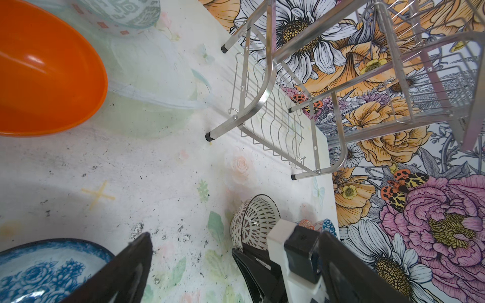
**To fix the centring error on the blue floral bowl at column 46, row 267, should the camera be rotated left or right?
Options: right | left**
left

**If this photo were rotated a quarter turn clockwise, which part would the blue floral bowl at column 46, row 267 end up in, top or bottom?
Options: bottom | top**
top

